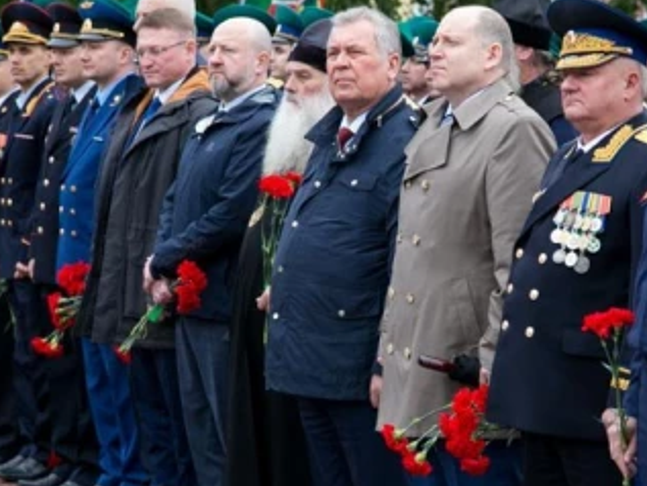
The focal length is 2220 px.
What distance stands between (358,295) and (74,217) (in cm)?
341

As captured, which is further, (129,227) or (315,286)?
(129,227)

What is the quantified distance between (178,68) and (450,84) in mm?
2982

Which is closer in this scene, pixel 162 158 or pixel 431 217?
pixel 431 217

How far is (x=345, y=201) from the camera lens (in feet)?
26.2

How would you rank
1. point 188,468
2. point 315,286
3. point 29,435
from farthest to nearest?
point 29,435 > point 188,468 > point 315,286

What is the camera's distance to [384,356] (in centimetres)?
746

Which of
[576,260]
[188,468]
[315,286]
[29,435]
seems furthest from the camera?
[29,435]

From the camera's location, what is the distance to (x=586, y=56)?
6742mm

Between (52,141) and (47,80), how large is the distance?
2.91ft

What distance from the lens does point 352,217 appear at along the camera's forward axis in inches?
313

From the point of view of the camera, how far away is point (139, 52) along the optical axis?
10221 millimetres

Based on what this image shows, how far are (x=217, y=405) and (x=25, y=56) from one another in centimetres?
357

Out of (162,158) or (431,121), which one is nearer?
(431,121)

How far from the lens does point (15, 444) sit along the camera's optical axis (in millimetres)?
12691

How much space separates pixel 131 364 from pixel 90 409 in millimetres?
1344

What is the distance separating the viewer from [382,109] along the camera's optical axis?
8021 mm

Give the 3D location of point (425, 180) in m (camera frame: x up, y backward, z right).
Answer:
(0.21, -7.40, 0.34)

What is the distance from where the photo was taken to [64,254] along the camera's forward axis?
1108cm

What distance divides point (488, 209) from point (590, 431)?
0.99 m

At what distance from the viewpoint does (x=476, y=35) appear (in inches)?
292

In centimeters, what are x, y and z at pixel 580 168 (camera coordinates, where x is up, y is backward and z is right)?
(23, -674, 79)

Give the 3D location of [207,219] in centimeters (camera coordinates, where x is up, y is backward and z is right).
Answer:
(10, -929, -49)
